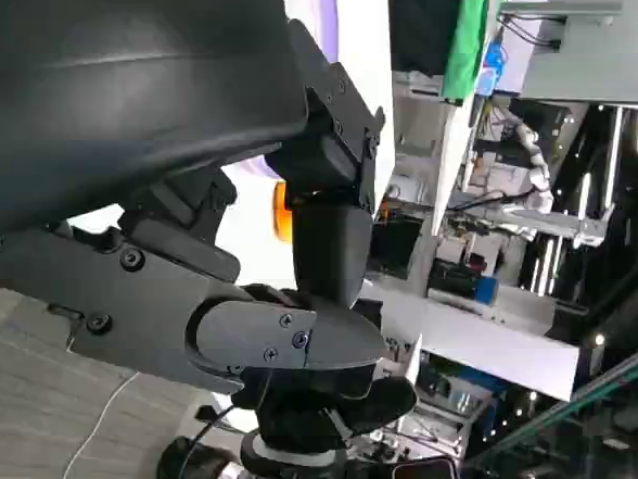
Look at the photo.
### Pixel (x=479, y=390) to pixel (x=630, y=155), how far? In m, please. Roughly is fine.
approximately 2.93 metres

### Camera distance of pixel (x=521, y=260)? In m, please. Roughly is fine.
approximately 4.87 metres

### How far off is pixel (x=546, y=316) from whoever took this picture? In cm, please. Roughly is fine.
approximately 459 centimetres

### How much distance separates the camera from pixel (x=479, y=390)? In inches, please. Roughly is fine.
approximately 179 inches

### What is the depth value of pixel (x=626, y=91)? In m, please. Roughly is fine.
approximately 1.27 metres

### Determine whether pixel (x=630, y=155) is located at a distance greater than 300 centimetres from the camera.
yep

